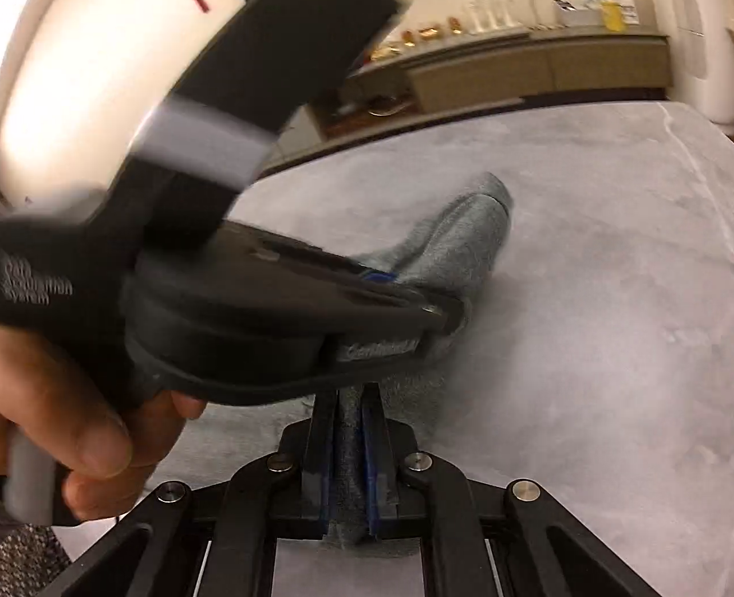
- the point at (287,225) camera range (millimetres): 527
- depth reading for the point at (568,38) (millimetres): 935
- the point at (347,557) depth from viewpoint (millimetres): 182
